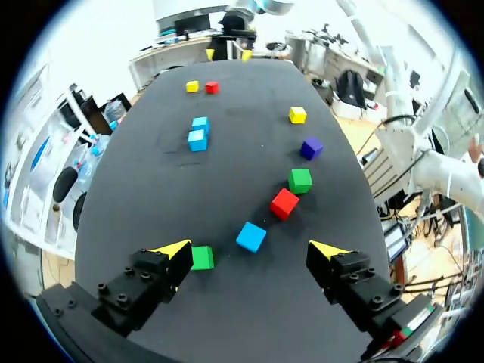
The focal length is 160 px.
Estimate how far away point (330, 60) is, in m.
1.374
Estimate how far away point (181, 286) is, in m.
0.184
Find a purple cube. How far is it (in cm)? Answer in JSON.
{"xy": [311, 147], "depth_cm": 27.3}
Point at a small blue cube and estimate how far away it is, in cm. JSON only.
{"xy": [251, 236], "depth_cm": 19.9}
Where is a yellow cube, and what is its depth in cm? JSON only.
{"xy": [298, 115], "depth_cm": 32.8}
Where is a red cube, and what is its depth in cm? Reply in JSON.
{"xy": [284, 202], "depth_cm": 22.2}
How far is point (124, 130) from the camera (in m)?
0.360
